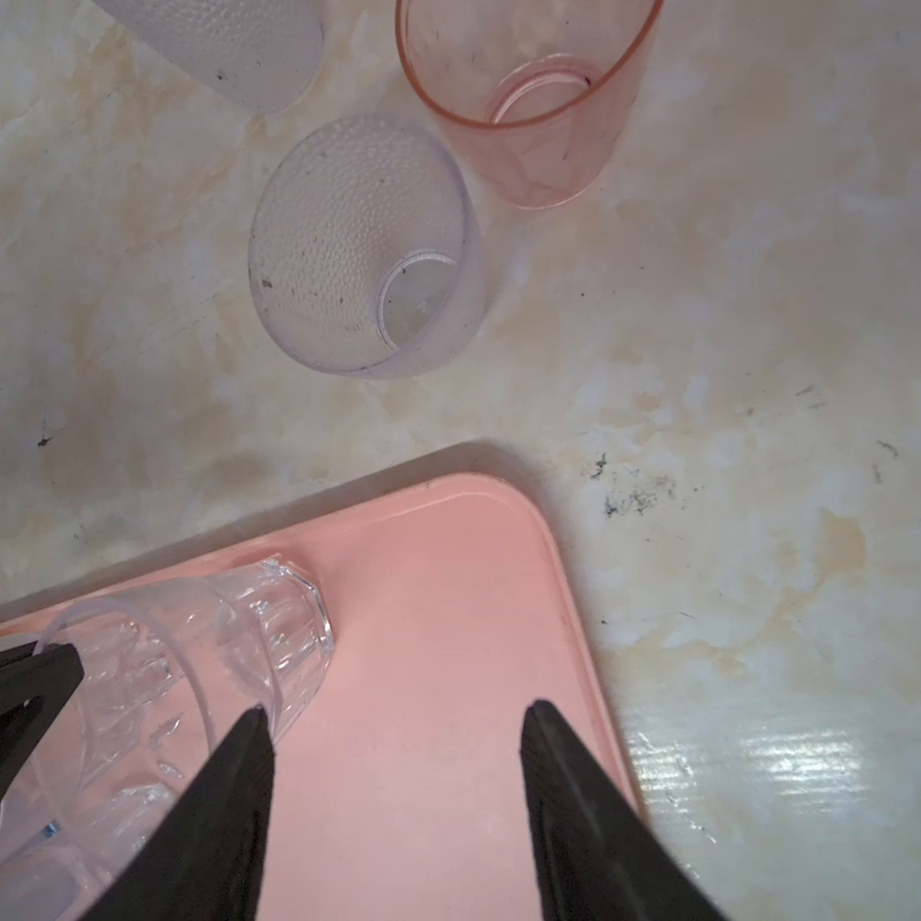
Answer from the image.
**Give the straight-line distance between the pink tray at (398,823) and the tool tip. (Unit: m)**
0.170

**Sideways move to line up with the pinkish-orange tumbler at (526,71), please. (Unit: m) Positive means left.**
-0.058

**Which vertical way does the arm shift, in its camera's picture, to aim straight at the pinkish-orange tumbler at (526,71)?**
up

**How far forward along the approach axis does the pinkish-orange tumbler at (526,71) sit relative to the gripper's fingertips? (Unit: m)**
0.193

